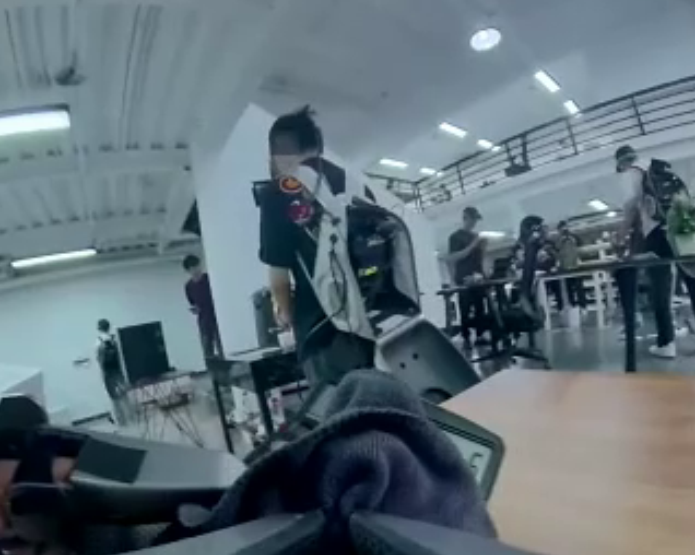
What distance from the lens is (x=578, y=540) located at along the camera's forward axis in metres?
0.204

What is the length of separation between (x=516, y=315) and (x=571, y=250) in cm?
125.4

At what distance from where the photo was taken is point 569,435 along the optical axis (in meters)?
0.409

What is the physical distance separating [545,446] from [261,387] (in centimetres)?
119.4

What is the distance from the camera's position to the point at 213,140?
8.995 feet

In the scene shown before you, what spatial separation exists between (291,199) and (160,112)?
7.650 ft

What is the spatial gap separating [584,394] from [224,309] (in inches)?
115.51

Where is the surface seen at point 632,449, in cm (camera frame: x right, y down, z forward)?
(39.2, 20.9, 32.3)

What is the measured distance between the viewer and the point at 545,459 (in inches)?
14.17

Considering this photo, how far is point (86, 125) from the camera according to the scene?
7.412 feet

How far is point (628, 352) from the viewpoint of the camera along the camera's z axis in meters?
1.135

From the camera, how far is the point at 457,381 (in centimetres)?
99.9

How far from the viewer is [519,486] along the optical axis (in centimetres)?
31.7

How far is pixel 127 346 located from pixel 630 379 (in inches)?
124.38

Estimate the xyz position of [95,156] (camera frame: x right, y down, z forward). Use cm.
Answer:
(-228.7, -123.0, 262.9)

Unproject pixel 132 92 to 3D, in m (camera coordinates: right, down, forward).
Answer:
(-1.563, -1.454, 2.149)

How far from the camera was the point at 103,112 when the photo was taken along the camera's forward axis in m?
2.214
